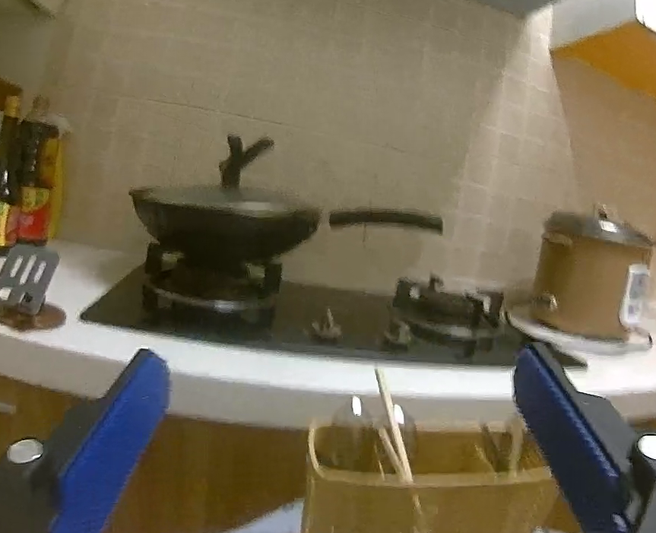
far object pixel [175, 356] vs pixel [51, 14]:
pixel [51, 14]
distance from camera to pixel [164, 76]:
0.920 meters
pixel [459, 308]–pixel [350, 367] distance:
0.324 meters
